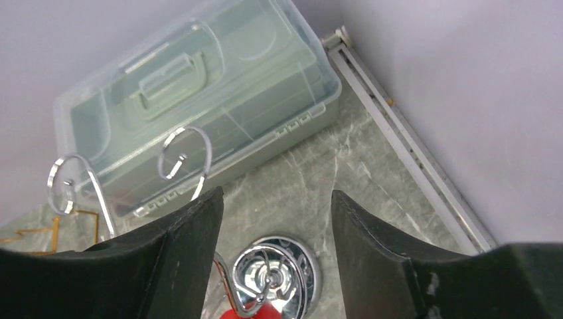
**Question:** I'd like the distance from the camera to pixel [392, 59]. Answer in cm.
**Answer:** Looks like 45.9 centimetres.

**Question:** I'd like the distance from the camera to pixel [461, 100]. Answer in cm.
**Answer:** Looks like 33.4 centimetres.

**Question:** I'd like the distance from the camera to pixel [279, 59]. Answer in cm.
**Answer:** Looks like 35.6 centimetres.

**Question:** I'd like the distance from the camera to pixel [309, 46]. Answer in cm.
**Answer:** Looks like 35.9 centimetres.

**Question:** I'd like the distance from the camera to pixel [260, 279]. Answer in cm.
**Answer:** Looks like 46.7 centimetres.

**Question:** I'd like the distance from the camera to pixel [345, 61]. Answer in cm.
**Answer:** Looks like 60.0 centimetres.

